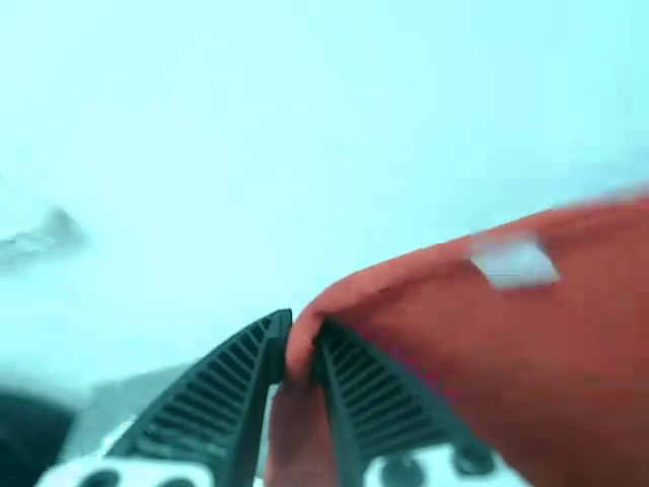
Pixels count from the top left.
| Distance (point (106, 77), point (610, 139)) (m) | 0.466 |
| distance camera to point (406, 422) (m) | 0.088 |
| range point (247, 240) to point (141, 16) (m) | 0.237 |
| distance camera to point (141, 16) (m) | 0.368 |
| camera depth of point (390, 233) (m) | 0.506 |
